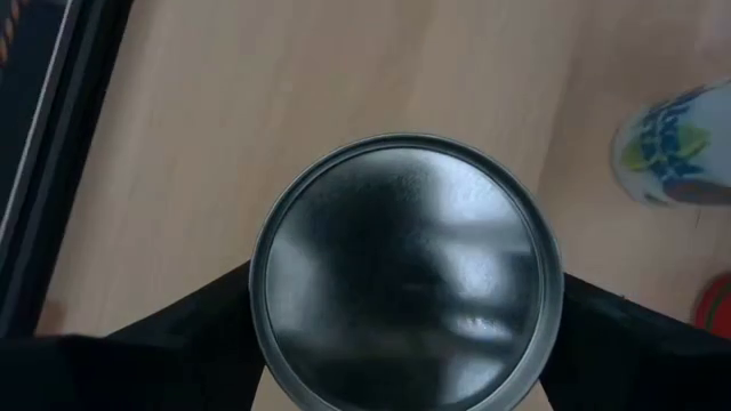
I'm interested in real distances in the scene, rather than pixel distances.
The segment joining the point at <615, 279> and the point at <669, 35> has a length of 0.148 m.
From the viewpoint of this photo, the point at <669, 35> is 0.217 m away.
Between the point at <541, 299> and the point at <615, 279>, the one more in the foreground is the point at <541, 299>.
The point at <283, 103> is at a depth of 0.178 m.
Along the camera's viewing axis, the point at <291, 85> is 0.178 m out.
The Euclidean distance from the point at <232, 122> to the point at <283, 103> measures 0.027 m.
